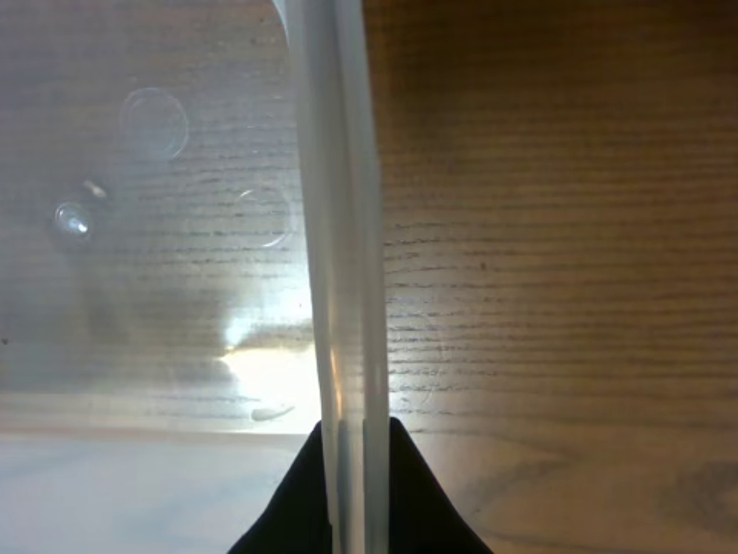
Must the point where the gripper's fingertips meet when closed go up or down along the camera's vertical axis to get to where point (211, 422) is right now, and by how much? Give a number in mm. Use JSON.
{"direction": "down", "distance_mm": 24}

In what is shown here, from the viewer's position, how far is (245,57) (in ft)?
0.467

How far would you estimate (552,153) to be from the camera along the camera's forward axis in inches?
6.00

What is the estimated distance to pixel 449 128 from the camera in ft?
0.493

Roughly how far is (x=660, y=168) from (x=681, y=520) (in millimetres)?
154

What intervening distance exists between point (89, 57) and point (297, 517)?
145 mm

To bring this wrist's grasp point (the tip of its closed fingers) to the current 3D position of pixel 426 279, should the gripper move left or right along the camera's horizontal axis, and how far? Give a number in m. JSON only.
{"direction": "right", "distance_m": 0.023}

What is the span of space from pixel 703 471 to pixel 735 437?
0.019 meters

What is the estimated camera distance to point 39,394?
19.4 cm

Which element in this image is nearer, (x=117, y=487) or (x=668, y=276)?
(x=668, y=276)

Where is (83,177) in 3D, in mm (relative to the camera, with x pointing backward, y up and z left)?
(-158, 32, 93)

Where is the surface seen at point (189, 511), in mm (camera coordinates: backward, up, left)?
(-219, -104, 80)

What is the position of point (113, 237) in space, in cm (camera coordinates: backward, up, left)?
(-16.6, 1.3, 8.7)

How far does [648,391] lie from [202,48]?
0.191 metres

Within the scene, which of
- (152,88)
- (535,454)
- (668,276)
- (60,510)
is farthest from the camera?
(60,510)

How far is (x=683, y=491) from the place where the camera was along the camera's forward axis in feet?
0.674

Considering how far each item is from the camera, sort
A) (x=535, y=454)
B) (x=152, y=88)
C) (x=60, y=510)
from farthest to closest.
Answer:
(x=60, y=510)
(x=535, y=454)
(x=152, y=88)

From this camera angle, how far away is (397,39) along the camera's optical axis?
140mm

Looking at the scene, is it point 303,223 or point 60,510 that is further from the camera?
point 60,510

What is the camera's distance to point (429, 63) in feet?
0.469

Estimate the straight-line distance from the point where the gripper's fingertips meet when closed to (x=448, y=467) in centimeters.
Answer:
12.2

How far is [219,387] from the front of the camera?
0.624ft

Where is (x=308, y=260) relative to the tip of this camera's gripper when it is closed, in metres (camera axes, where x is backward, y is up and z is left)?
(-0.072, 0.040, 0.017)

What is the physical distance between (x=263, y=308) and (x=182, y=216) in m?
0.042

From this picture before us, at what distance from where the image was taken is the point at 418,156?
0.154 meters

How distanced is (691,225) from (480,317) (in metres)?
0.072

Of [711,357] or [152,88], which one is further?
[711,357]
